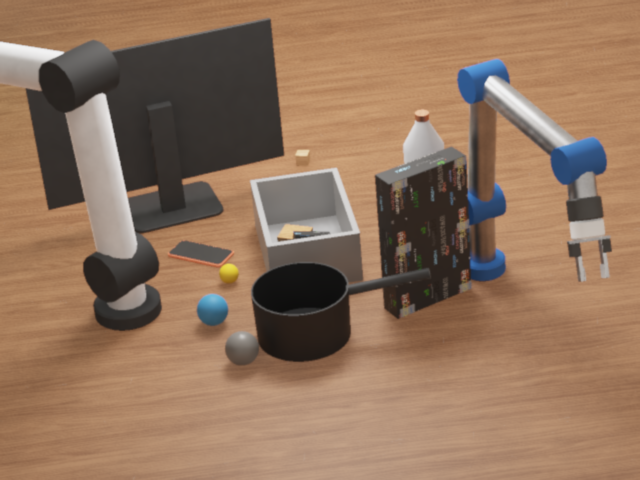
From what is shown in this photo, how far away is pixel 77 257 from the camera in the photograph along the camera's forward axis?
3772mm

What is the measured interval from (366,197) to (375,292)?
41.3 cm

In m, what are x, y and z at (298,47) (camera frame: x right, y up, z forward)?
(-0.060, 0.541, 4.663)

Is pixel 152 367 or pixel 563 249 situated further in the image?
pixel 563 249

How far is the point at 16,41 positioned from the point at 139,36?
1.202 ft

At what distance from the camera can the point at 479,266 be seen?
354.0cm

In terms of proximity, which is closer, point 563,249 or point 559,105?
point 563,249

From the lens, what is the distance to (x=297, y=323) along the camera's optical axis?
3.299 metres

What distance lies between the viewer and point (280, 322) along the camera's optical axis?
3308 mm

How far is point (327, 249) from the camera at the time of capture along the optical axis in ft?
11.616

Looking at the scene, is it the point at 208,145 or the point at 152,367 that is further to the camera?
the point at 208,145

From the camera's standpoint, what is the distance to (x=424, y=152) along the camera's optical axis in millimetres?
3573

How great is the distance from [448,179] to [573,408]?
54.0 centimetres

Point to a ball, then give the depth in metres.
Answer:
(228, 273), 3.598 metres

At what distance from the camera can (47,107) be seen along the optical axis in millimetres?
3701

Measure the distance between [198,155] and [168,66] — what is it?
242mm

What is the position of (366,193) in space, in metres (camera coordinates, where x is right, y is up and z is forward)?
(0.110, 0.110, 3.920)

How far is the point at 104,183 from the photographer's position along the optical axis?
336.0 centimetres
